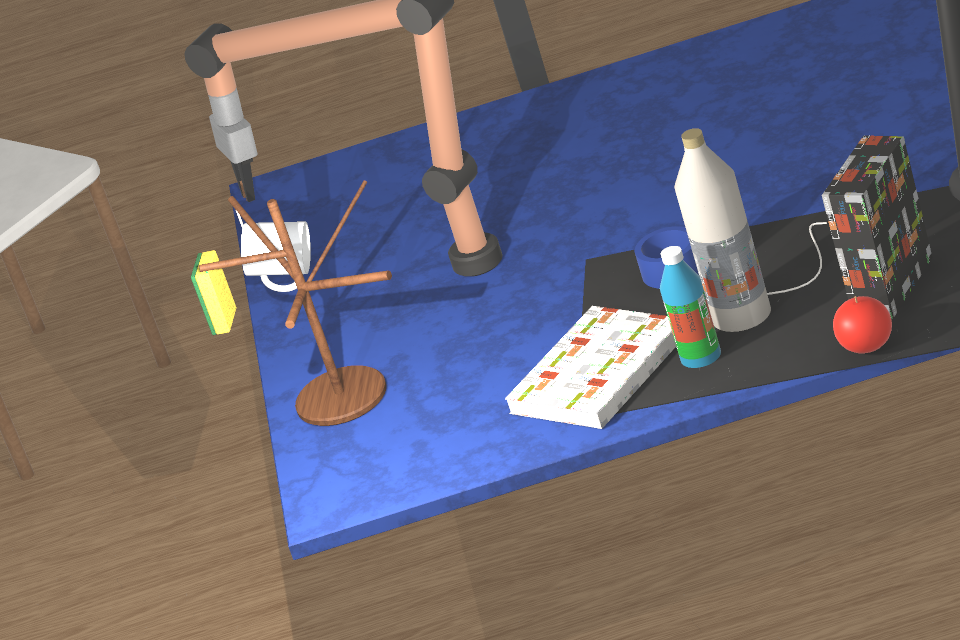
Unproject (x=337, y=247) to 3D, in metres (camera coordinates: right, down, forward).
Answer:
(-0.230, -0.117, 5.280)

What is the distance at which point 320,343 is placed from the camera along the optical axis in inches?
190.11

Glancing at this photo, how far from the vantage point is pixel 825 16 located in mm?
5485

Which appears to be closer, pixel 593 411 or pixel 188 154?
pixel 593 411

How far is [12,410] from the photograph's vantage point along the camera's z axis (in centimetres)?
639.4

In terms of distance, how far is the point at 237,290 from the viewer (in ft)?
21.48

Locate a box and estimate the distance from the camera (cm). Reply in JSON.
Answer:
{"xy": [878, 222], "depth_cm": 460.2}

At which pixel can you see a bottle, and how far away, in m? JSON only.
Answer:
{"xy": [688, 311], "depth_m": 4.643}

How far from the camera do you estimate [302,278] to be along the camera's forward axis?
4773mm

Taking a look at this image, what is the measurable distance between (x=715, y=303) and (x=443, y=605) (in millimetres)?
975

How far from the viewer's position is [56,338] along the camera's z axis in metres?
6.59

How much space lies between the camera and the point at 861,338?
4.56 metres

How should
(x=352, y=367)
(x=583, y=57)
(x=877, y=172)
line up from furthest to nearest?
(x=583, y=57) > (x=352, y=367) > (x=877, y=172)

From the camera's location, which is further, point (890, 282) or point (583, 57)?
point (583, 57)

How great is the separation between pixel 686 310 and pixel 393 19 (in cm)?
64.4

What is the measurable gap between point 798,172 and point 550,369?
1.958 feet

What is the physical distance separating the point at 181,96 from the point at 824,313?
9.598 ft

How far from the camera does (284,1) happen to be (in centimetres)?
763.1

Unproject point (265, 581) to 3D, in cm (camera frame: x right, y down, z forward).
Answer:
(-37.1, 45.3, 566.7)
